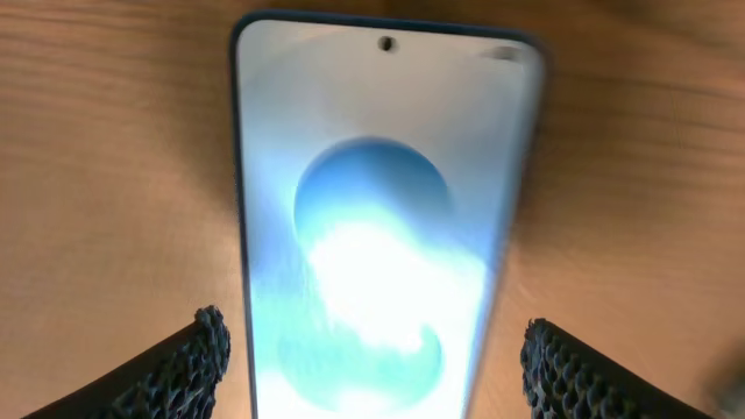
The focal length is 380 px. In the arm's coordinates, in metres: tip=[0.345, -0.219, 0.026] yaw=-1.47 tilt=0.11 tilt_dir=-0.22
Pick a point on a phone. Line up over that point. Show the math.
Phone: at (387, 105)
Where the gripper would land: (369, 286)
Error right in the picture ~ 0.005 m
Error up in the picture ~ 0.056 m
Picture right, in the arm's axes = (cos(yaw), sin(yaw)) = (cos(-1.47), sin(-1.47)) = (0.101, -0.995)
Picture up, in the arm's axes = (-sin(yaw), cos(yaw)) = (0.995, 0.101)
Move = error right * picture right + error up * picture up = 0.005 * (0.101, -0.995) + 0.056 * (0.995, 0.101) = (0.056, 0.001) m
Goal = tip + move = (0.345, -0.219) + (0.056, 0.001) = (0.401, -0.218) m
Distance to move = sqrt(0.056**2 + 0.001**2) = 0.056 m
Already lined up (within 0.02 m)? 0.056 >= 0.02, so no
